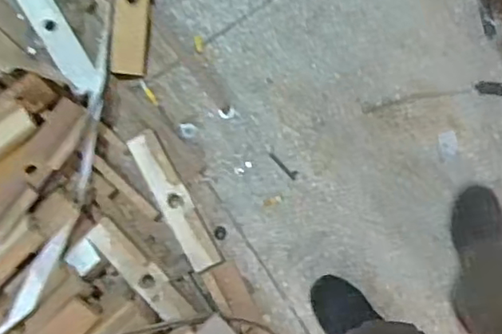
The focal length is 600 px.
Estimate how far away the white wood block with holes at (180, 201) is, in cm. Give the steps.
Edges: (139, 134), (208, 269)
Physical size ~ 30.7 cm
Size in pixels = sqrt((208 - 139)**2 + (269 - 134)**2) = 152 px
Distance = focal length * physical size / size in pixels = 600 * 30.7 / 152 = 121.2 cm
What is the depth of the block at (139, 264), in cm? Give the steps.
Edges: (96, 223), (187, 318)
Physical size ~ 26.5 cm
Size in pixels = sqrt((187 - 96)**2 + (318 - 223)**2) = 132 px
Distance = focal length * physical size / size in pixels = 600 * 26.5 / 132 = 120.5 cm
